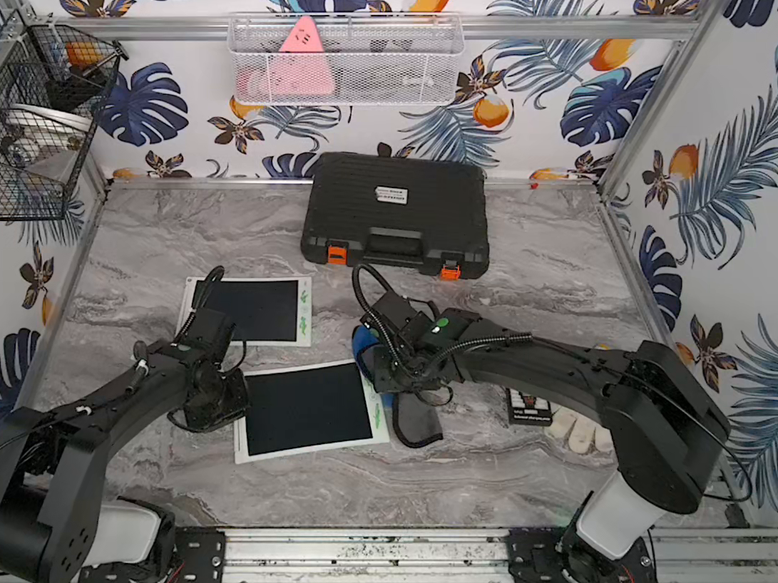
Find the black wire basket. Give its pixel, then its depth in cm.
(17, 144), 84.8 cm
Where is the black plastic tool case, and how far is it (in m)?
(380, 210), 1.109 m
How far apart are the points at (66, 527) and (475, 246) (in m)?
0.815
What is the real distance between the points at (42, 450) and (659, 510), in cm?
56.3
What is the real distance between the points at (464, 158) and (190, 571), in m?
0.971
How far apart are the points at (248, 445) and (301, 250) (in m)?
0.387
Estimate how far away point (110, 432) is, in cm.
46.3
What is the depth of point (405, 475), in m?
0.839
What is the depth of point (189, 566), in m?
0.754
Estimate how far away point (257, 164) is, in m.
1.258
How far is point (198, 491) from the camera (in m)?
0.826
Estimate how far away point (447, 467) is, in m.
0.849
